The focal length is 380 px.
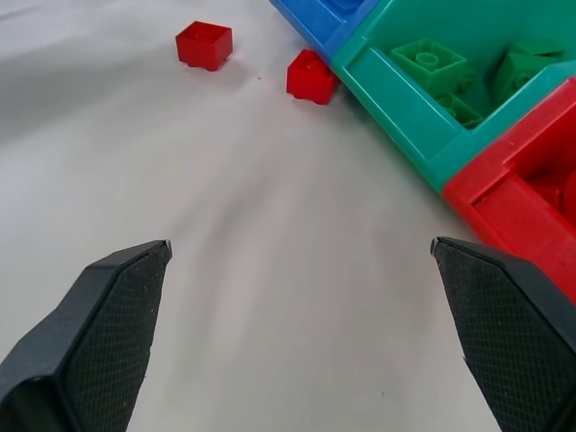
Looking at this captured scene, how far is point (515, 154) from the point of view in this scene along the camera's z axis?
15.9 cm

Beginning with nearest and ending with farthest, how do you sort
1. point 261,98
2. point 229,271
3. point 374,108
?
1. point 229,271
2. point 374,108
3. point 261,98

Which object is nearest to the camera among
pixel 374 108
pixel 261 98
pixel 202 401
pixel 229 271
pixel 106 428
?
pixel 106 428

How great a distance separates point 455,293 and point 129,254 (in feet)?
0.26

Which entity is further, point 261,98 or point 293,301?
point 261,98

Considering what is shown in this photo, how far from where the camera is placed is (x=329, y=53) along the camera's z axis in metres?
0.24

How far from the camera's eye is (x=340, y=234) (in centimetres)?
19.2

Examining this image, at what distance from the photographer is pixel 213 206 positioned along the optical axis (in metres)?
0.20

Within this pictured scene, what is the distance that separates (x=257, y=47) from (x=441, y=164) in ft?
0.65

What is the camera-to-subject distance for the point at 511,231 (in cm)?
15.7

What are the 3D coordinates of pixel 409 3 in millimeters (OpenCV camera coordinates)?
(72, -125, 225)

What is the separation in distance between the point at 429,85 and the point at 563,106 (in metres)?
0.07

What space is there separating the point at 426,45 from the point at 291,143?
10.1cm

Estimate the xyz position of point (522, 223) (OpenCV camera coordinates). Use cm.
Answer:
(9.5, 0.3, 15.5)

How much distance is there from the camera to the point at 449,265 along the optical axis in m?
0.10

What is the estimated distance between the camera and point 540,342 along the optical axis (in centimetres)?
6.3

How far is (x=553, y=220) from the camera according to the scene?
14.9cm

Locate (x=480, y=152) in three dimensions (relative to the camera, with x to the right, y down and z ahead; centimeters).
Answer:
(8.5, -2.8, 16.8)

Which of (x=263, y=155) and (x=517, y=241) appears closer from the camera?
(x=517, y=241)

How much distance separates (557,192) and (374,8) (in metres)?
0.15

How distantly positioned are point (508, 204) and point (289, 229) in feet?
0.32

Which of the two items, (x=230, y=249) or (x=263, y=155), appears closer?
(x=230, y=249)

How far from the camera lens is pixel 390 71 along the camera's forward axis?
0.21m
